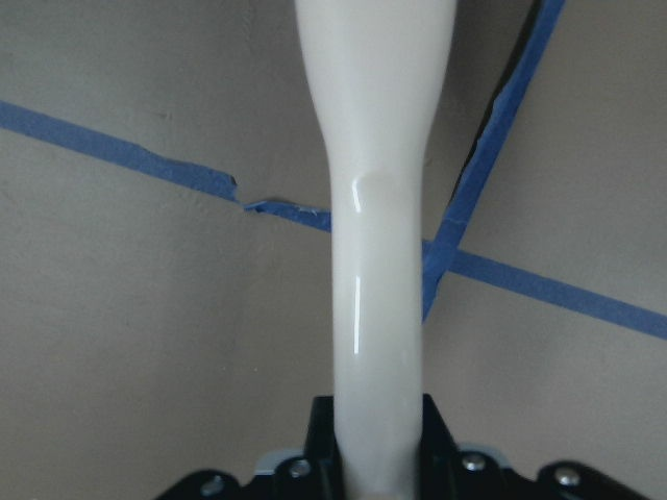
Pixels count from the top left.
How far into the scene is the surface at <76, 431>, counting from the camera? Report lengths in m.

Around 0.232 m

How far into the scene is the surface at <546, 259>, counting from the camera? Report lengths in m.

Around 0.188 m

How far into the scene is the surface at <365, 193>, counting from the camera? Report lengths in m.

Around 0.118 m

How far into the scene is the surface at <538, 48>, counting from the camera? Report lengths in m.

Around 0.159 m

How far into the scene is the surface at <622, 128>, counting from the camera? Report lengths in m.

Around 0.169 m

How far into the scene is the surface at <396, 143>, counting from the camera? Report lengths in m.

Around 0.116 m

